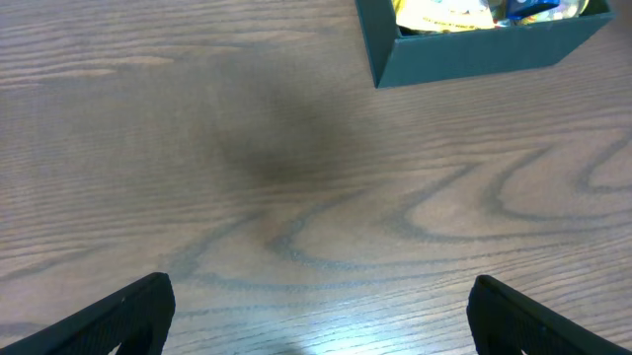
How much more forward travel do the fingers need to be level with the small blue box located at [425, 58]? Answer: 24.1 cm
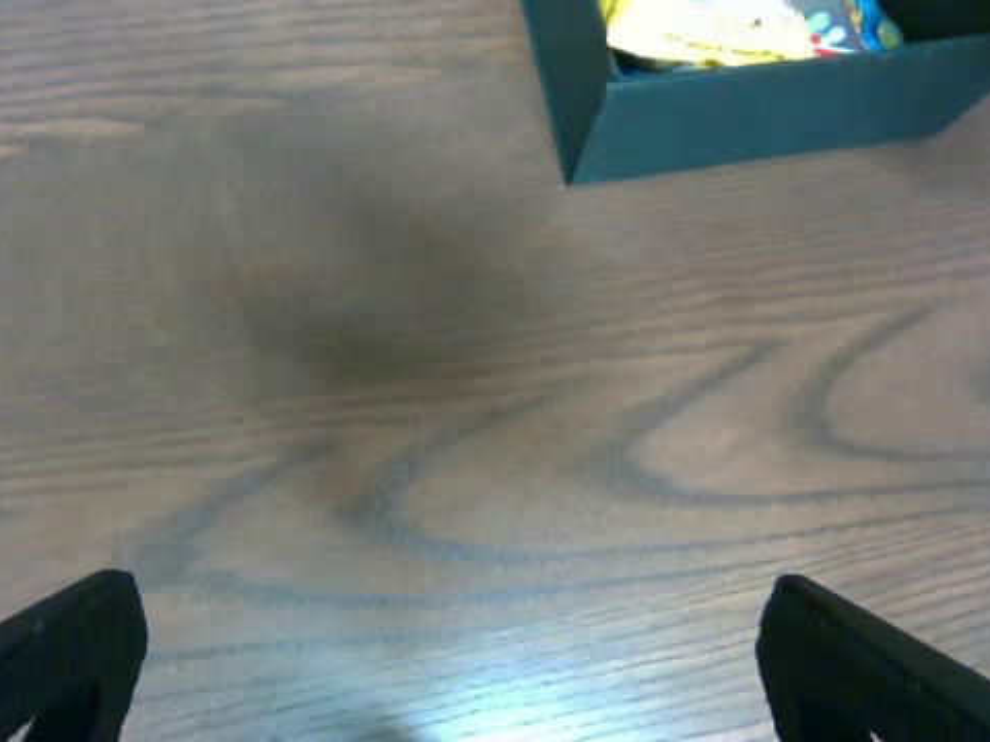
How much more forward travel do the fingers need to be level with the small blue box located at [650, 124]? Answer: 23.9 cm
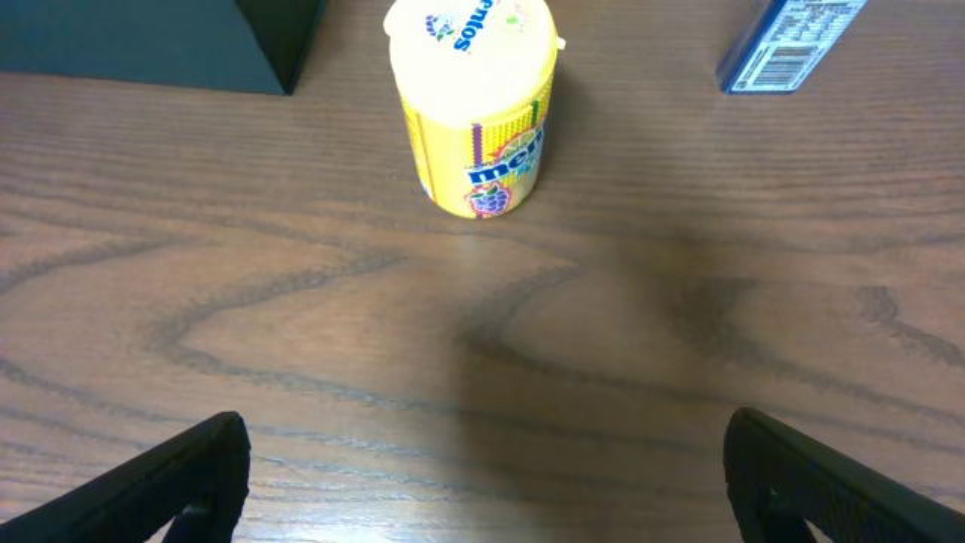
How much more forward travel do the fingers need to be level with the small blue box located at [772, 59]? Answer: 17.9 cm
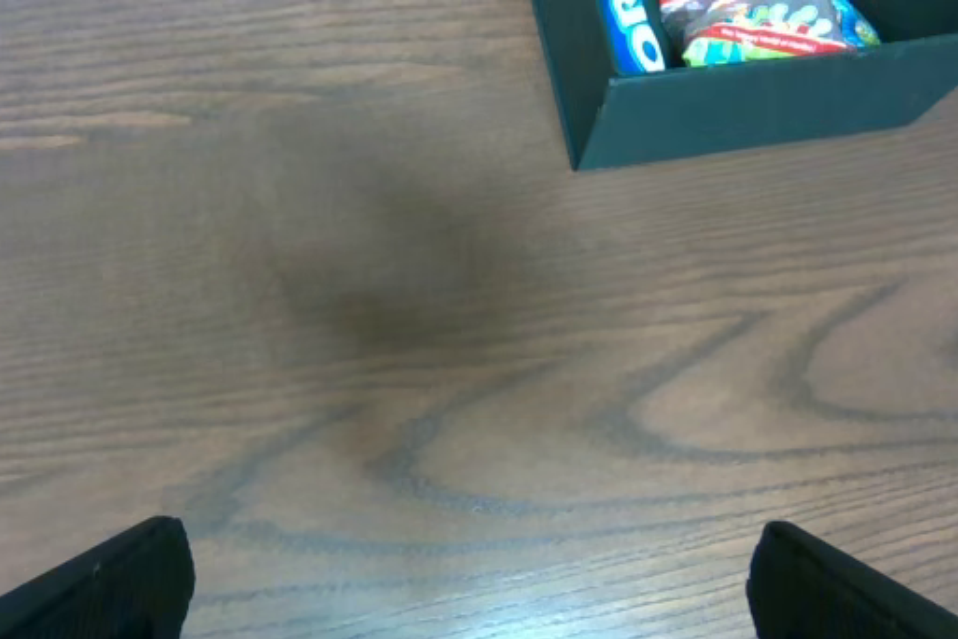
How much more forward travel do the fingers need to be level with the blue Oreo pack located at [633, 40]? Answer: 27.2 cm
